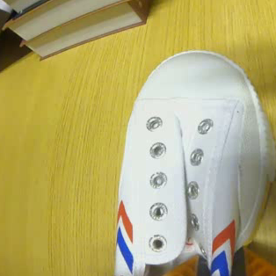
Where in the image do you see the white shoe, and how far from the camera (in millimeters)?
(191, 167), 145 millimeters

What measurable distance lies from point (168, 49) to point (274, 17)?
101 millimetres

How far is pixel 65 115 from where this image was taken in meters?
0.29

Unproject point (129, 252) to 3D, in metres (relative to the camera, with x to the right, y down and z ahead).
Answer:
(-0.008, 0.068, 0.141)

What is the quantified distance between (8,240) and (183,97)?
27.1 centimetres

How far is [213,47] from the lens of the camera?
22.7cm

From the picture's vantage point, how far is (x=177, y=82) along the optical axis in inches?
6.63

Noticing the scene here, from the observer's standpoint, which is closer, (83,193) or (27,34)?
(83,193)

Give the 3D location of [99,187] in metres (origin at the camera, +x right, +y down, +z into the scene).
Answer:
(-0.033, 0.046, 0.237)

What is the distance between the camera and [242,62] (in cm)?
20.5

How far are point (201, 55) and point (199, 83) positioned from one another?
0.02 m

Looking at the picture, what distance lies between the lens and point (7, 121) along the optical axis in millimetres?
365

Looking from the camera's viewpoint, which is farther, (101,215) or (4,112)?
(4,112)

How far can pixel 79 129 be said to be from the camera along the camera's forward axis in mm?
274

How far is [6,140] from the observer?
349 millimetres

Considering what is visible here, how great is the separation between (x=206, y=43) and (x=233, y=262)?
0.653ft

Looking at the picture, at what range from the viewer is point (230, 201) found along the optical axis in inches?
5.10

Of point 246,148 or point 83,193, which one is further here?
point 83,193
